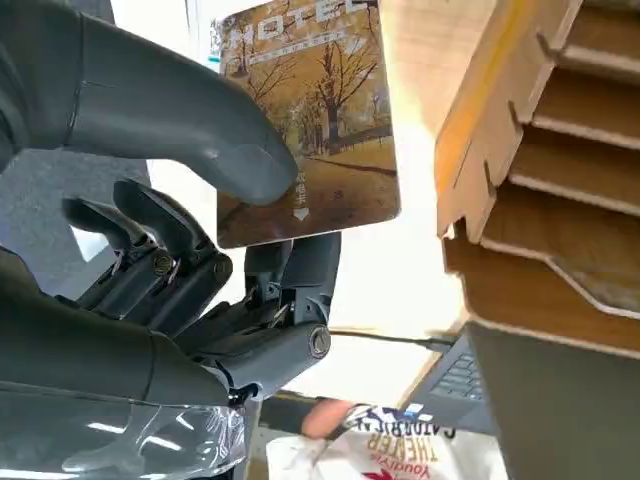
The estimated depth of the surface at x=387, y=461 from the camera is 79.7 cm.
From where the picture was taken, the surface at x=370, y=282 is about 41.0 cm away.
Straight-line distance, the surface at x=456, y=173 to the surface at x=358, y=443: 75.4 cm.
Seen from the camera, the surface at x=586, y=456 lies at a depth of 31.9 cm.
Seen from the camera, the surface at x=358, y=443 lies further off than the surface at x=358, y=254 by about 46.8 cm.
